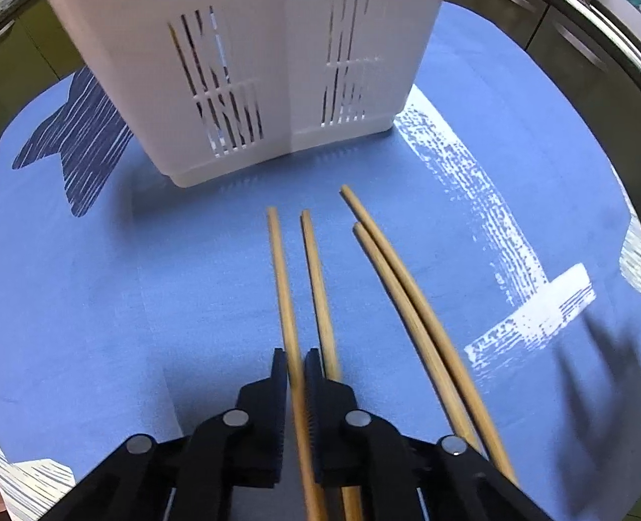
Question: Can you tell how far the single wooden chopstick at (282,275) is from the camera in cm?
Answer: Roughly 13.9 centimetres.

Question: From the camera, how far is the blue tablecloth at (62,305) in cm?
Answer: Roughly 12.7 centimetres.

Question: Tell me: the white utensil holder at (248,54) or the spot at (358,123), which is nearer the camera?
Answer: The white utensil holder at (248,54).

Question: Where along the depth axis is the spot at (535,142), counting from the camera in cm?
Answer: Roughly 18.5 centimetres.

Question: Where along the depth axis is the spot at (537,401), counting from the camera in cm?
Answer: Roughly 12.5 centimetres.

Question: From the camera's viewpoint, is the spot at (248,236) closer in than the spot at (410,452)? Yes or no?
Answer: No.

